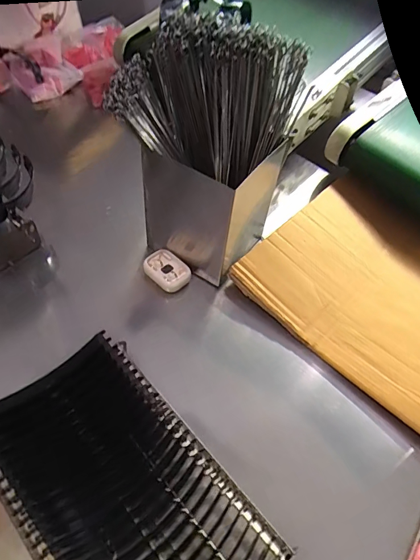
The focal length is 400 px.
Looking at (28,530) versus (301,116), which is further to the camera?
(301,116)

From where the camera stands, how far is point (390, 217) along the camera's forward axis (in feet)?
2.429

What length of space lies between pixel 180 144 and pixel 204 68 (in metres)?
0.109

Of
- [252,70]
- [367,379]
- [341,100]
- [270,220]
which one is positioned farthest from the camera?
[270,220]

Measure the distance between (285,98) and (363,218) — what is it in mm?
302

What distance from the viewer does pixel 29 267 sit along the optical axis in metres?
0.678

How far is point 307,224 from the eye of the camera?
70.8 cm

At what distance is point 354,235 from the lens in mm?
715

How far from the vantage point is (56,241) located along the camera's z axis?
846mm

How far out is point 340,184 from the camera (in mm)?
779

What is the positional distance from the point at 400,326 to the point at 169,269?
37.7 centimetres

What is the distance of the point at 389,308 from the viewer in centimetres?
64.3

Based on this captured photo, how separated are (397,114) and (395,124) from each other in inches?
1.06

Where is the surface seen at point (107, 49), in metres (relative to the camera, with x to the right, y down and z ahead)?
(-0.277, -0.622, 1.078)

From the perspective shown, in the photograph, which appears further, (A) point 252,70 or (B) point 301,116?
(B) point 301,116

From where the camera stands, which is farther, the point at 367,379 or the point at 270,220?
the point at 270,220

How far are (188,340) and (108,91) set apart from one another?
0.409 metres

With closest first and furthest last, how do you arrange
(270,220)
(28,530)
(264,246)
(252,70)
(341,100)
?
1. (28,530)
2. (252,70)
3. (264,246)
4. (341,100)
5. (270,220)

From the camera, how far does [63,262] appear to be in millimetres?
897

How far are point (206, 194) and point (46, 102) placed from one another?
0.704 meters

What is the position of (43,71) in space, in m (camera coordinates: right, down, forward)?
(-0.419, -0.524, 1.007)

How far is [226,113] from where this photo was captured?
1.811 feet

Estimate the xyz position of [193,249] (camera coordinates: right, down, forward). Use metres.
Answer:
(-0.028, -0.053, 0.691)
